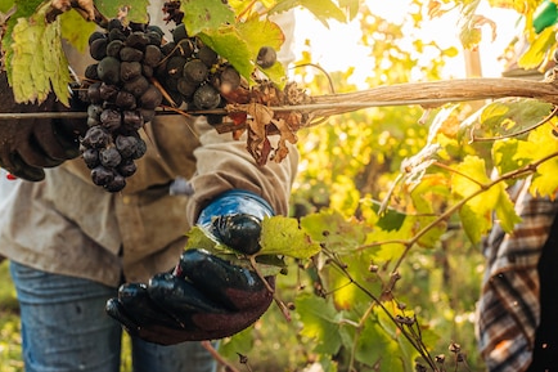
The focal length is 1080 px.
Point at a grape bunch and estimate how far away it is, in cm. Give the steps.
Location: (120, 99)
Opposite edges: (106, 189), (131, 23)
Apparent size = sqrt((131 - 106)^2 + (189 - 23)^2) = 168 px
Actual size ≈ 15.8 cm
Distance from the camera = focal length * actual size / apparent size = 1080 * 15.8 / 168 = 101.6 cm
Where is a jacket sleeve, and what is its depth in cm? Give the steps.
Location: (238, 173)
Opposite edges: (197, 166), (292, 180)
Apparent size = sqrt((292 - 197)^2 + (180 - 166)^2) = 96 px
Actual size ≈ 11.1 cm
Distance from the camera = focal length * actual size / apparent size = 1080 * 11.1 / 96 = 124.9 cm
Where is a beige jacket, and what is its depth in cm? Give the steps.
Location: (147, 197)
Opposite edges: (8, 255), (289, 58)
Apparent size = sqrt((289 - 8)^2 + (255 - 58)^2) = 343 px
Actual size ≈ 50.3 cm
Distance from the camera = focal length * actual size / apparent size = 1080 * 50.3 / 343 = 158.4 cm
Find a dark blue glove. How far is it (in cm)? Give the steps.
Location: (202, 282)
Opposite edges: (144, 339), (271, 214)
Apparent size = sqrt((271 - 144)^2 + (339 - 214)^2) = 178 px
Actual size ≈ 17.1 cm
Distance from the camera = focal length * actual size / apparent size = 1080 * 17.1 / 178 = 103.8 cm
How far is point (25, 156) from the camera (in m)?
1.155
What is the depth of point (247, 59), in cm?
100.7
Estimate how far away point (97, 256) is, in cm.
159.9
